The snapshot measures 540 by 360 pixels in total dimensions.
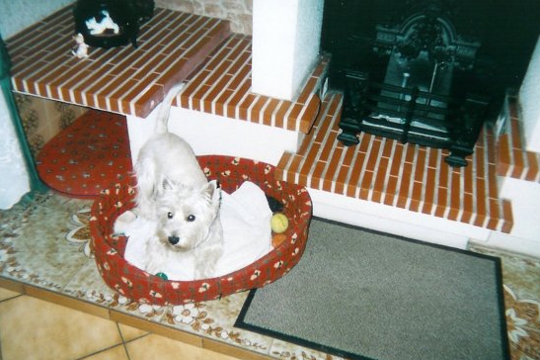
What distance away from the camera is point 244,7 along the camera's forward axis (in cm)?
383

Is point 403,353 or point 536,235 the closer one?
point 403,353

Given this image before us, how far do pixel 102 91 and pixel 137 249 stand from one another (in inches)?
46.0

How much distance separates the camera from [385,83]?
305cm

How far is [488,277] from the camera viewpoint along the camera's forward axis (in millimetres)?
3044

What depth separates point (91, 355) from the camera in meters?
2.59

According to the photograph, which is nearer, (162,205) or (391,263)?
(162,205)

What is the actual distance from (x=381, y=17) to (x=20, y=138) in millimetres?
2759

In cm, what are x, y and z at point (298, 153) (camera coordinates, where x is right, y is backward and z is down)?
(21, -321, -20)

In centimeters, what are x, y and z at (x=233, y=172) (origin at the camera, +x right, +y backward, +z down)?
(-29, -339, -6)

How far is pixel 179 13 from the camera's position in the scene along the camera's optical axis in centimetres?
416

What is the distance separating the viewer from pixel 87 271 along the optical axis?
2.97m

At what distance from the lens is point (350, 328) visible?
268 centimetres

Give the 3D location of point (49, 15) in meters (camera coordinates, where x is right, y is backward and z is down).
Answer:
(-2.02, -3.99, -1.51)

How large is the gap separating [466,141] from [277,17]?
1.58 m

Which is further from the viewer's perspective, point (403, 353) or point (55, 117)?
point (55, 117)

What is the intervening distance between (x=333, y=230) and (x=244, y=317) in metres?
1.03

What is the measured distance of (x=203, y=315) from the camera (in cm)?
272

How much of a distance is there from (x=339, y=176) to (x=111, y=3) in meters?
2.20

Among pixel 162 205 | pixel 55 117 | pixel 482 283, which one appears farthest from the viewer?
pixel 55 117

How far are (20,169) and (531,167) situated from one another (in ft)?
11.5

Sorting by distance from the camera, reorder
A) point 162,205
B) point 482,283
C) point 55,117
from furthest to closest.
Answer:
1. point 55,117
2. point 482,283
3. point 162,205

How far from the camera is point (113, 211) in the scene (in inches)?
124
